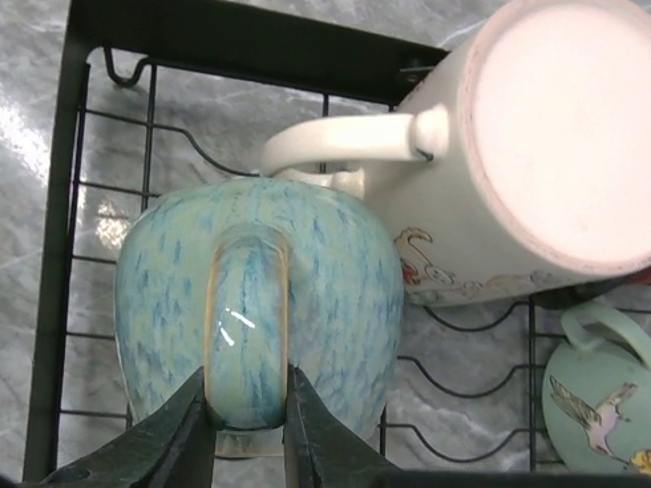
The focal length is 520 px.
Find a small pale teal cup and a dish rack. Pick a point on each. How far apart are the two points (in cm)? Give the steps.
Small pale teal cup: pixel (253, 275), depth ≈ 12.5 cm
Dish rack: pixel (472, 362), depth ≈ 30.4 cm
Gap across the image ≈ 12.8 cm
Depth gap = 30.4 − 12.5 = 17.9 cm
Distance = √(gap across the image² + depth gap²) = √(12.8² + 17.9²) = 22.0 cm
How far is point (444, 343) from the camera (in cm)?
30.2
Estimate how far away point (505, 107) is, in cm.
16.6
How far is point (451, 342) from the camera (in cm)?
30.2
